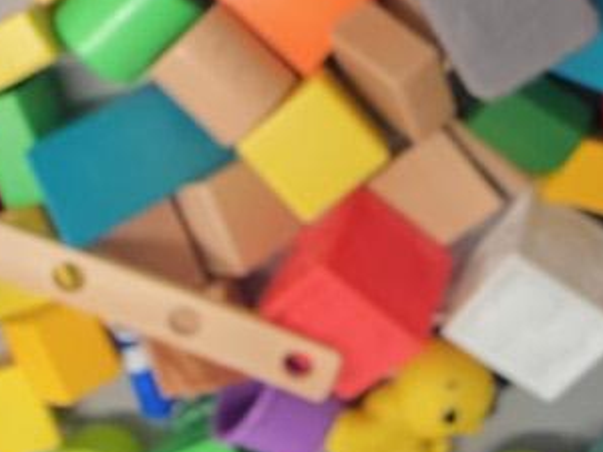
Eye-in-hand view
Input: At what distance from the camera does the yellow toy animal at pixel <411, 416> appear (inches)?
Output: Around 18.1 in
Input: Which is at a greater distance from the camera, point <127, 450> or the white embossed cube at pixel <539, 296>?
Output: Point <127, 450>
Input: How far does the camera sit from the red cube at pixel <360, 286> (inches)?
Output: Around 16.1 in
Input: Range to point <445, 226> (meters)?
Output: Around 0.444 m
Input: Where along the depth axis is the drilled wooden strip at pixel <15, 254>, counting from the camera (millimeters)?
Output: Around 435 mm
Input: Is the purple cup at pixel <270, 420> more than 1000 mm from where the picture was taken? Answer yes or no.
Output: No
